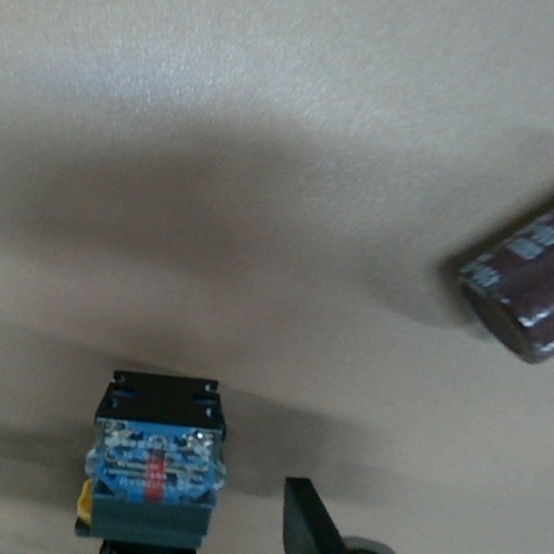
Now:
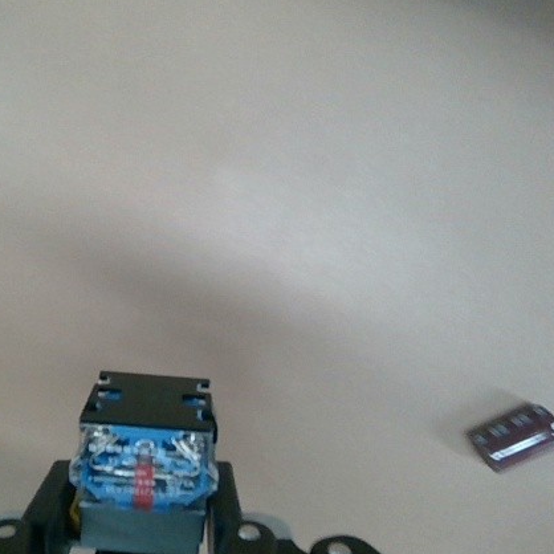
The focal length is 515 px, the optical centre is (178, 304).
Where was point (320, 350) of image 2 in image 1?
[7, 106]
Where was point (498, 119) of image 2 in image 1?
out of view
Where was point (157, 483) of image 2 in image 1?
moved
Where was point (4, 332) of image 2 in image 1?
out of view
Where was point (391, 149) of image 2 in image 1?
out of view
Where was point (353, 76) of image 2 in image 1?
out of view
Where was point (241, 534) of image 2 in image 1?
on the gripper
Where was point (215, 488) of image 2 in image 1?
on the gripper
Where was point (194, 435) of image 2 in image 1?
moved
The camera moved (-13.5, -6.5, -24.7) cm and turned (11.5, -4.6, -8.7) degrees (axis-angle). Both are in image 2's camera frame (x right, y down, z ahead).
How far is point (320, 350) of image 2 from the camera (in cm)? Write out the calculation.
Match in image 1: (7, 106)
Lens distortion: small
Corrected for the turn = (7, 106) rotated by (-11.5, 4.6, 8.7) degrees = (82, 202)
Parallax in x = 82 - 320 = -238 px
Pixels from centre = 82 - 178 = -96 px
Depth = (focal length * move right - pixels from centre * move ahead) / parallax = (515 * (-13.5) - (-96) * (-24.7)) / (-238) = (-6952.5 - 2371.2) / (-238) = -9323.7 / (-238) = 39.2 cm
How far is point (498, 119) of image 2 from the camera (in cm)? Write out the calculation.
Match in image 1: out of view, so can't triangulate
Depth: about 35.7 cm
